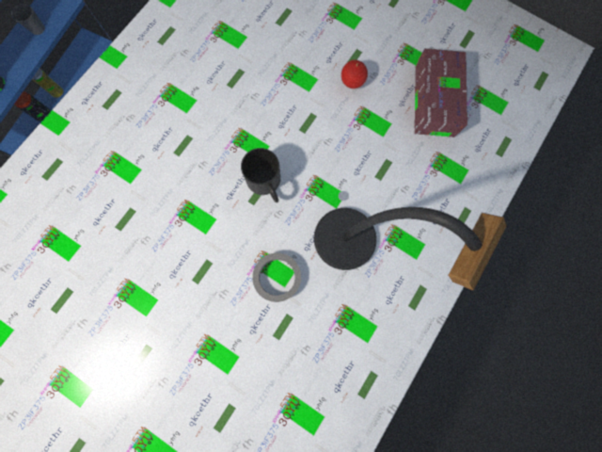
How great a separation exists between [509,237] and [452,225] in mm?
1527

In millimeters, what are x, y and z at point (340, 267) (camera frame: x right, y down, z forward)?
(84, 90, 721)

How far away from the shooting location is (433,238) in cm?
75.5

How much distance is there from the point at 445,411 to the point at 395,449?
274mm

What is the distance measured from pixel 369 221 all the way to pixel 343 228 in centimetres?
21.8

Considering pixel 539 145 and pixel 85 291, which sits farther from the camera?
pixel 539 145

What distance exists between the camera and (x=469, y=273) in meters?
0.380

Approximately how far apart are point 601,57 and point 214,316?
2.421 meters

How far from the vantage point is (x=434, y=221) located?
381 millimetres

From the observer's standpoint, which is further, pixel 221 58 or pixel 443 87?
pixel 221 58

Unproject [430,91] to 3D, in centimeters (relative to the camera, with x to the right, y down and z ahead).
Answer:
(29.0, -30.1, 75.6)

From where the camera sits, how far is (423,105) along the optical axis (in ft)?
2.469

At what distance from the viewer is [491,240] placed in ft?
1.271

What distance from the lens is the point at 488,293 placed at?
1586 millimetres

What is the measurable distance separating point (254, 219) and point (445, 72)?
1.793 ft

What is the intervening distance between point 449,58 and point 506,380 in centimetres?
143.2

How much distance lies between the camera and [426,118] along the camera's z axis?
2.439 ft

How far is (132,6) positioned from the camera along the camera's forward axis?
6.023 feet

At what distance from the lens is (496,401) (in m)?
1.496

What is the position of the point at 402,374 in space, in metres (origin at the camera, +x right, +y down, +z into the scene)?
(0.210, 0.307, 0.699)

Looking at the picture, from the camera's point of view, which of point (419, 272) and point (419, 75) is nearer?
point (419, 272)
